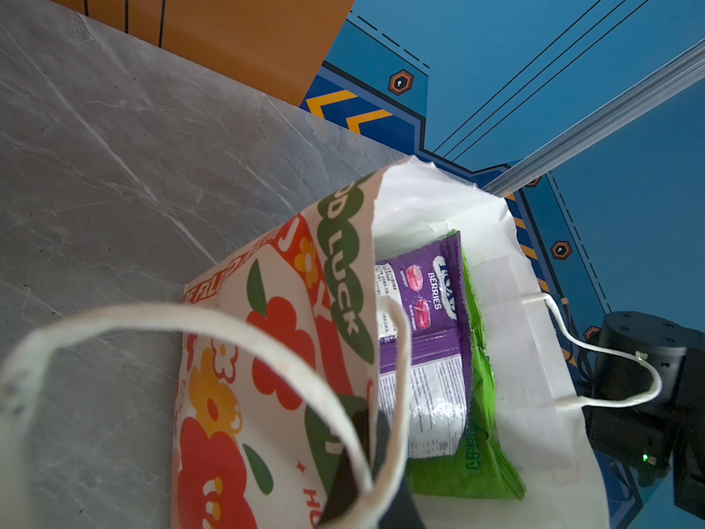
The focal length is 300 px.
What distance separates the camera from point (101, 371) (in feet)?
0.857

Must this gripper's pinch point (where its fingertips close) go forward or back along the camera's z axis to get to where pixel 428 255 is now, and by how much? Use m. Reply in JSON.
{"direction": "forward", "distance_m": 0.103}

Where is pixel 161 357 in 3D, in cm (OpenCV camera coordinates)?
(-17.5, 8.0, 28.6)

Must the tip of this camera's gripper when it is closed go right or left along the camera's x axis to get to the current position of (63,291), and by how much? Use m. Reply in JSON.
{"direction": "left", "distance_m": 0.249}

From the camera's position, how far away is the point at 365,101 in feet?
1.755

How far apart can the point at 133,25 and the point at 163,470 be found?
1.585 feet

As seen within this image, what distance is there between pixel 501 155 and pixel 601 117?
21.1cm

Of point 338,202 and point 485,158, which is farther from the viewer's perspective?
point 485,158

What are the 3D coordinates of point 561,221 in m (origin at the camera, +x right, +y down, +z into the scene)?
(0.516, -0.099, 0.698)

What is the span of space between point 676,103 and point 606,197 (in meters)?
0.195

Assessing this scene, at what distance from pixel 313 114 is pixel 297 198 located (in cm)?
17.6

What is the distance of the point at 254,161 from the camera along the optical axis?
0.418 metres

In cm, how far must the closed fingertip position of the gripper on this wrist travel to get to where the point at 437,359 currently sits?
10.1

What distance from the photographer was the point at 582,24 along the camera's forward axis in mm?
454

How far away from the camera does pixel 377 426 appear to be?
83mm

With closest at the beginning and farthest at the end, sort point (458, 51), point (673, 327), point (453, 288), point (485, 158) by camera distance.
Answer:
point (453, 288)
point (673, 327)
point (458, 51)
point (485, 158)

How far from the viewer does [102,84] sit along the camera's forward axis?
343mm

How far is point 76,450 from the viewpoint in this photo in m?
0.239

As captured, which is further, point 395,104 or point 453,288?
point 395,104

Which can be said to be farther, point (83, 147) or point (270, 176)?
point (270, 176)

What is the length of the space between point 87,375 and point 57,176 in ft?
0.576

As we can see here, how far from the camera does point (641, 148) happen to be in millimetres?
588

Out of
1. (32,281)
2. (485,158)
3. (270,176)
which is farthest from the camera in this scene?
(485,158)

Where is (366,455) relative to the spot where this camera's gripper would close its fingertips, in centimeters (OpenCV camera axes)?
(-0.1, -0.4, -2.0)

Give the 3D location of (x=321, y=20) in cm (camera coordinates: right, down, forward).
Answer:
(-4.2, -31.7, 40.9)

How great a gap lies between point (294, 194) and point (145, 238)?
190mm

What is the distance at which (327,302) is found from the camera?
4.42 inches
